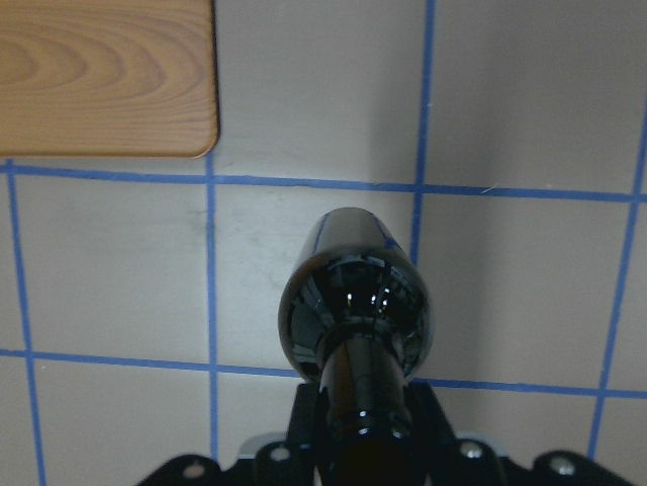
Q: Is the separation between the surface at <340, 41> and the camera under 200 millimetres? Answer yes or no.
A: no
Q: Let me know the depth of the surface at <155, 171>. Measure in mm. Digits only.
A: 548
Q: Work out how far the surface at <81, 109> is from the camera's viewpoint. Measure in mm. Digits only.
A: 535
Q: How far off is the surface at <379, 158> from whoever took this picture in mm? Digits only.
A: 531
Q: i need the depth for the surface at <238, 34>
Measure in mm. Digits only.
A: 512
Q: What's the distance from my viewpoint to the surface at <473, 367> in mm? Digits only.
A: 576
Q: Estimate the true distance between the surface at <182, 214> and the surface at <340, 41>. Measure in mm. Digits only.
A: 267
